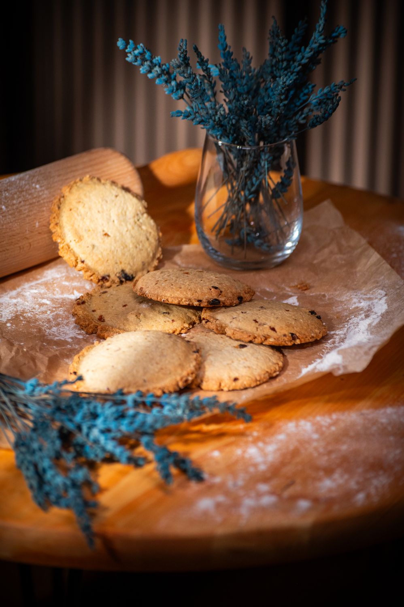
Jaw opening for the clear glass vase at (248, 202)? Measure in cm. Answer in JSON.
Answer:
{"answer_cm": 9.6}
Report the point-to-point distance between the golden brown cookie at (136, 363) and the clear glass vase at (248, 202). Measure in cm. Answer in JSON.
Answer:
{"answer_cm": 23.8}
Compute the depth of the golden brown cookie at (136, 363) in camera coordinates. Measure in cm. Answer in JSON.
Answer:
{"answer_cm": 71.1}
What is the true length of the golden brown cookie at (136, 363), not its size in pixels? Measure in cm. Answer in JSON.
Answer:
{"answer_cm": 9.5}
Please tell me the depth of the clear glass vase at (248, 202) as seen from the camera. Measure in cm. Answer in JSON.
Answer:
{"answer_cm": 88.6}
